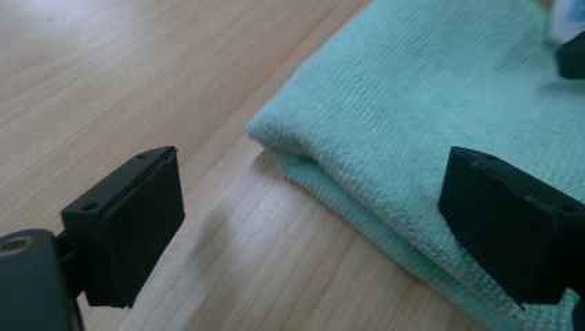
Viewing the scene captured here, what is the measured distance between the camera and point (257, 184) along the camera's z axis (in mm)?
125

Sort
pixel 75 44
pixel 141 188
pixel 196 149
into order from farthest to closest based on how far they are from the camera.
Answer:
1. pixel 75 44
2. pixel 196 149
3. pixel 141 188

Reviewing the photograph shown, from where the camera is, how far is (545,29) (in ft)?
0.434

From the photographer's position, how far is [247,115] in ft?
0.455

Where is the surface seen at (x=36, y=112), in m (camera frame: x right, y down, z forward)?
(-0.121, -0.025, 0.140)

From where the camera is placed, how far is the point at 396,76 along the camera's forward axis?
113 mm

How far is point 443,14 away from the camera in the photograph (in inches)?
4.64

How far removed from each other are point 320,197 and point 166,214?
0.059m

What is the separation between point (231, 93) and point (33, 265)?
4.16 inches

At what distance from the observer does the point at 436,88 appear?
0.123 metres

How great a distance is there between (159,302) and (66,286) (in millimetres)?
63

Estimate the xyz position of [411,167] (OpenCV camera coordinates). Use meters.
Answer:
(0.040, 0.001, 0.100)

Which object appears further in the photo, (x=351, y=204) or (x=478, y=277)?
(x=351, y=204)

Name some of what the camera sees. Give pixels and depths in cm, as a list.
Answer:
- cloth (428,104): 11.9 cm

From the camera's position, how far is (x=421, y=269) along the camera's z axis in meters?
0.108

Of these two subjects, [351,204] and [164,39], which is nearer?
[351,204]

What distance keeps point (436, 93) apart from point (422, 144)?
29 mm

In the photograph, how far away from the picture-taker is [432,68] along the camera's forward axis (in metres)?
0.122
